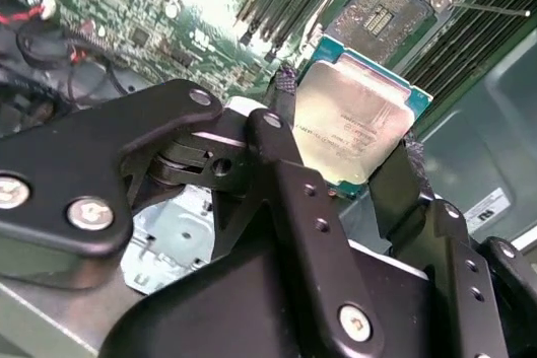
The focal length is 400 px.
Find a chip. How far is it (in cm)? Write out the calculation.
Location: (357, 109)
Edges: (296, 89), (393, 148)
Apparent span = sqrt((393 - 296)^2 + (148 - 89)^2) = 114 px
Real span: about 4.2 cm
Distance from the camera = focal length * real span / apparent span = 400 * 4.2 / 114 = 14.7 cm
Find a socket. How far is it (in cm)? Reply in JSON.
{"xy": [385, 11], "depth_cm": 27.6}
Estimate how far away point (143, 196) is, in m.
0.10
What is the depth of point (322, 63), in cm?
13.3
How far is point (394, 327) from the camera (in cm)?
7.4
